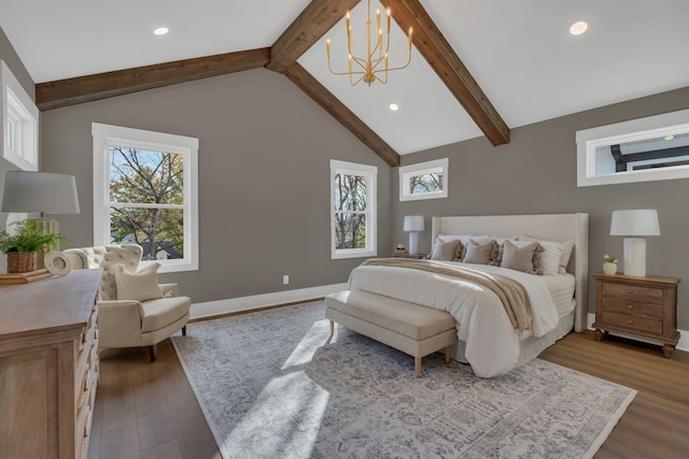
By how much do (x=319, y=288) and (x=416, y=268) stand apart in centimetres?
226

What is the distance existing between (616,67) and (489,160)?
5.81 ft

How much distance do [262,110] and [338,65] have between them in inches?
49.8

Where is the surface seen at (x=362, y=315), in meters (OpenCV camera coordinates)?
(0.17, 0.82, 3.04)

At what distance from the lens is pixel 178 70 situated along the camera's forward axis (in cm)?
365

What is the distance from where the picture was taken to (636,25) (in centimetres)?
282

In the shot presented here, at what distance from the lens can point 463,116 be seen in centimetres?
461

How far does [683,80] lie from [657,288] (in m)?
2.04

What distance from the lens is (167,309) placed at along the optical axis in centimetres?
298

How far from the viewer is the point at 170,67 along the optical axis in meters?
3.61

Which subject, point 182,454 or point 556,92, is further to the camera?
point 556,92

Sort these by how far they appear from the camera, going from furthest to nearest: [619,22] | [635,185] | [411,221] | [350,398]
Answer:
1. [411,221]
2. [635,185]
3. [619,22]
4. [350,398]

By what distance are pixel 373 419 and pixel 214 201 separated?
10.8 ft

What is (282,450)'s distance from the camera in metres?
1.75

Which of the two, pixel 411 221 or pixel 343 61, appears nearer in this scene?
pixel 343 61

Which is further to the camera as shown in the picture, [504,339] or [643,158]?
[643,158]

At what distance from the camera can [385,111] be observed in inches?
201

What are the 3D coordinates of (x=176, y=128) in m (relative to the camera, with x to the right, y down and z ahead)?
(-2.07, -1.24, 3.94)

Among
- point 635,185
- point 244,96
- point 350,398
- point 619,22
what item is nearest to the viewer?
point 350,398

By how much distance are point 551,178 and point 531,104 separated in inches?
38.4

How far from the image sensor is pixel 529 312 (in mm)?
2775

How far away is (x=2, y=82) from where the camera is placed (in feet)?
6.95

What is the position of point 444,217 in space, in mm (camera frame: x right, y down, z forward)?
(1642, -195, 5297)
